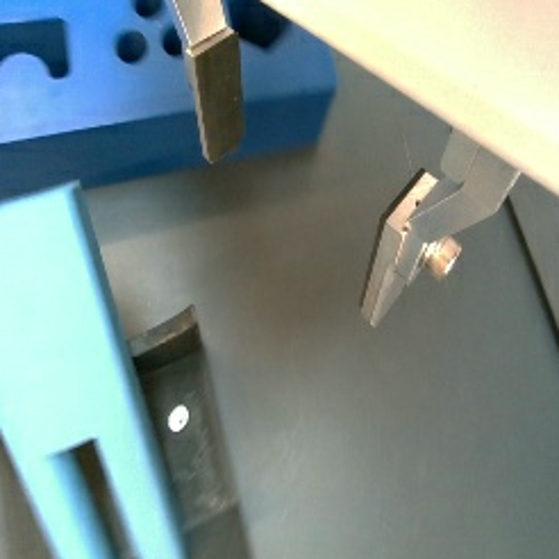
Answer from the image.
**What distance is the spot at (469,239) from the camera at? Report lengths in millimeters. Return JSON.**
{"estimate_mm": 274}

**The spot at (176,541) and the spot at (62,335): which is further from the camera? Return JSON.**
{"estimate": "spot at (176,541)"}

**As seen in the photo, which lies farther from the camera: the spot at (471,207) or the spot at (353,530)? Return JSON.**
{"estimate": "spot at (353,530)"}

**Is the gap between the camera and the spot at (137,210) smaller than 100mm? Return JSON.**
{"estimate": false}

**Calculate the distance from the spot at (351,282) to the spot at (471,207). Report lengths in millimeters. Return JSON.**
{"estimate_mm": 158}

